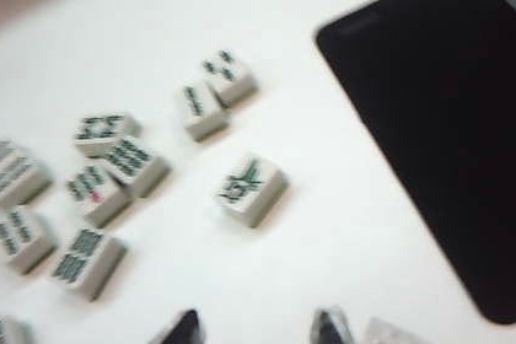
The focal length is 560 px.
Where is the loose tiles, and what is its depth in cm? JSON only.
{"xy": [92, 181], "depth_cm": 43.0}
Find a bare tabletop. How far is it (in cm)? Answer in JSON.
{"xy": [315, 170], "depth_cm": 40.3}
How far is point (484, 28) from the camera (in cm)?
43.4
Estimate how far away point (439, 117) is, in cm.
39.6
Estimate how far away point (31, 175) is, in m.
0.458
